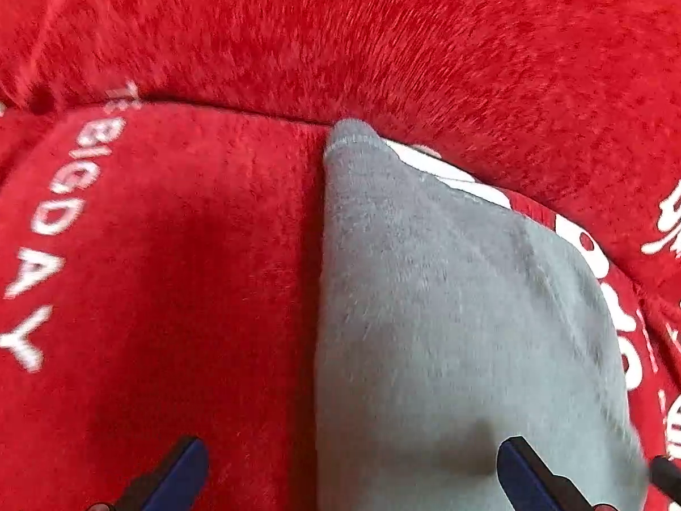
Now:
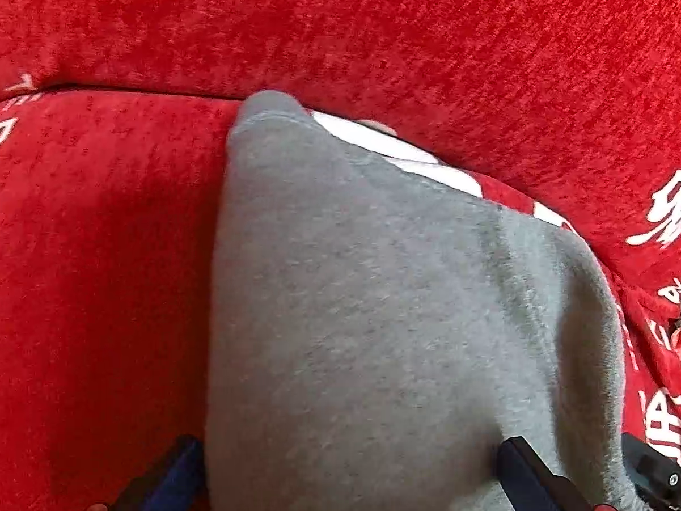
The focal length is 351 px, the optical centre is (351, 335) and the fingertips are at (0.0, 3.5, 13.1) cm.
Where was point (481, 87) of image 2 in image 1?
[506, 119]
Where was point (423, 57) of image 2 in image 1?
[462, 97]
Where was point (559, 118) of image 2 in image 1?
[570, 142]
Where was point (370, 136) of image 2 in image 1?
[422, 159]
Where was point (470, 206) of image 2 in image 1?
[502, 215]
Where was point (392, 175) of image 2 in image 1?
[443, 191]
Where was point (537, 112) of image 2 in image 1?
[552, 137]
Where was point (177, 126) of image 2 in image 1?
[271, 141]
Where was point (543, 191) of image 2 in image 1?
[563, 205]
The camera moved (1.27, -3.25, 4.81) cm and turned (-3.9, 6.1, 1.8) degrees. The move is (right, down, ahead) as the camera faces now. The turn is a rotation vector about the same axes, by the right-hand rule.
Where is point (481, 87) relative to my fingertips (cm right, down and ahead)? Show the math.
Match in image 1: (506, 119)
Lens distortion: too large to triangulate
Estimated depth ≈ 15.0 cm
Right of the camera ≈ 7.3 cm
Down from the camera ≈ -13.9 cm
From the fingertips = (right, down, depth) - fingertips = (7.3, -13.9, 15.0) - (0.0, 3.5, 13.1) = (7.3, -17.4, 1.9) cm
If I closed now, would that point be between the fingertips? no
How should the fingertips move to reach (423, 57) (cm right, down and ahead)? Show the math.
Match in image 1: (462, 97)
Lens distortion: too large to triangulate
Estimated depth ≈ 13.4 cm
Right of the camera ≈ 3.7 cm
Down from the camera ≈ -14.2 cm
From the fingertips = (right, down, depth) - fingertips = (3.7, -14.2, 13.4) - (0.0, 3.5, 13.1) = (3.7, -17.7, 0.3) cm
If I closed now, would that point be between the fingertips? no
